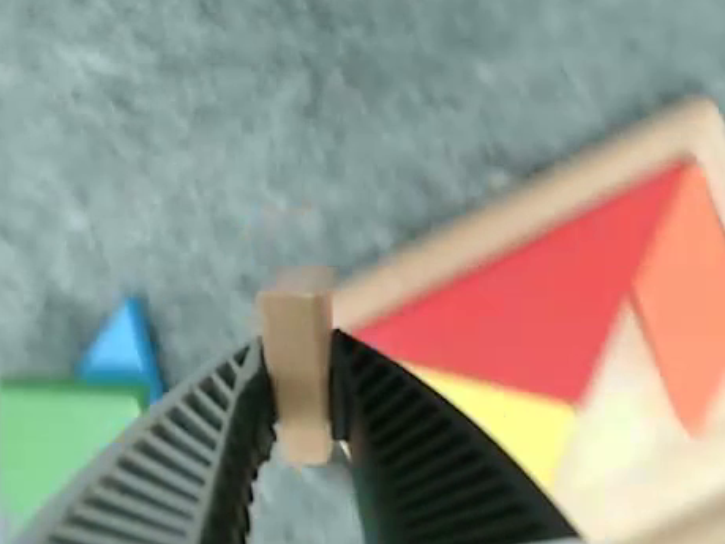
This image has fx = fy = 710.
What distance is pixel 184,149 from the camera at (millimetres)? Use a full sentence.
Pixel 184,149 has a depth from the camera of 177 mm.

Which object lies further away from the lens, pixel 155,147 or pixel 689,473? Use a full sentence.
Seen from the camera, of pixel 155,147 and pixel 689,473 the further one is pixel 689,473.

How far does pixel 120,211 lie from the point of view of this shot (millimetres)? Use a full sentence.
By my estimate, pixel 120,211 is 180 mm from the camera.

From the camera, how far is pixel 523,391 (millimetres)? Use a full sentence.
In camera coordinates, pixel 523,391 has a depth of 189 mm.

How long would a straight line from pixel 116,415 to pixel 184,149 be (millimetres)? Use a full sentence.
The 3D distance between pixel 116,415 and pixel 184,149 comes to 67 mm.

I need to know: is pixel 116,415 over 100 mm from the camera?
Yes.

